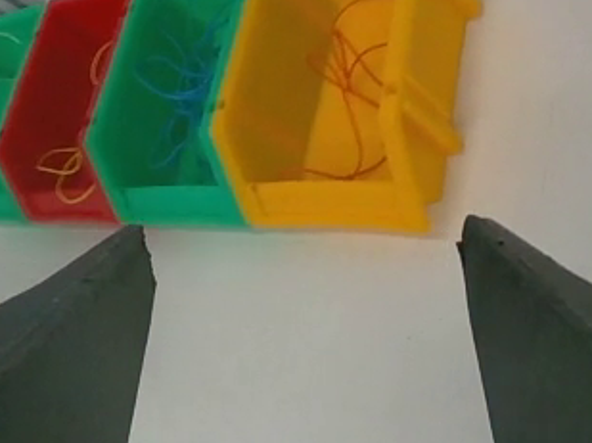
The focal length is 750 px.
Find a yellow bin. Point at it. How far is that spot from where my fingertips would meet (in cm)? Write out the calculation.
Where the fingertips would meet: at (307, 239), depth ≈ 14.9 cm
Yellow bin: at (332, 125), depth ≈ 47.2 cm
Forward = object depth - fingertip depth = 47.2 - 14.9 = 32.3 cm
Right of the fingertips ≈ 1.3 cm
Down from the fingertips ≈ -3.3 cm
Total distance = sqrt(forward^2 + right^2 + down^2) = sqrt(32.3^2 + 1.3^2 + (-3.3)^2) = 32.5 cm
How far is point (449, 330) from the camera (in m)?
0.38
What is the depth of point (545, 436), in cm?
10.0
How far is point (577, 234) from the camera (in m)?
0.36
